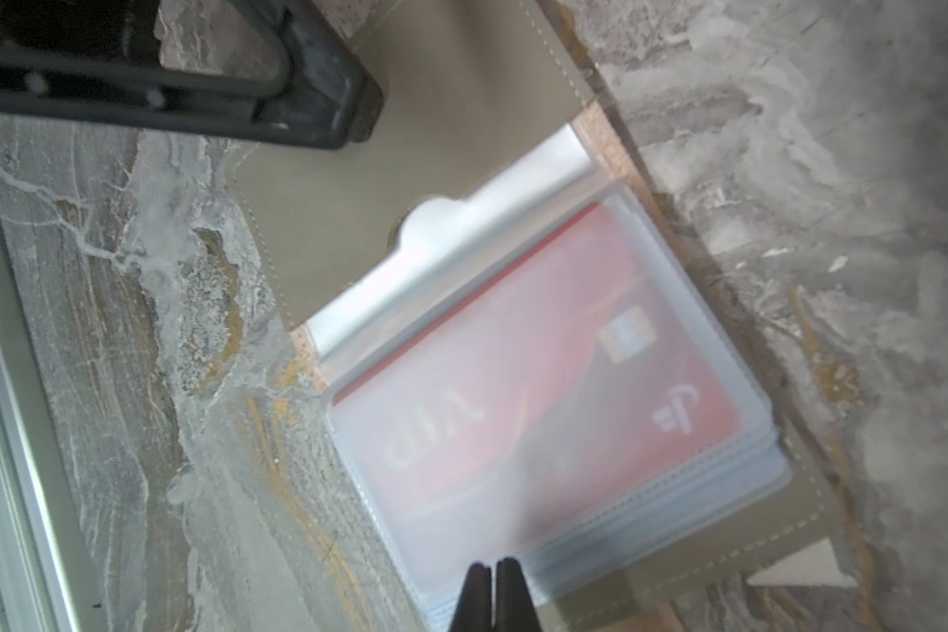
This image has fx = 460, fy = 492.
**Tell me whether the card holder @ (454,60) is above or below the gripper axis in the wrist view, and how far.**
0.091 m up

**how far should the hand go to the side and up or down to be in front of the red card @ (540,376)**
0.013 m to the right and 0.030 m up

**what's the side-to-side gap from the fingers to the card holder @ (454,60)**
0.008 m to the left

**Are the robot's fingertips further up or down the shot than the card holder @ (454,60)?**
down

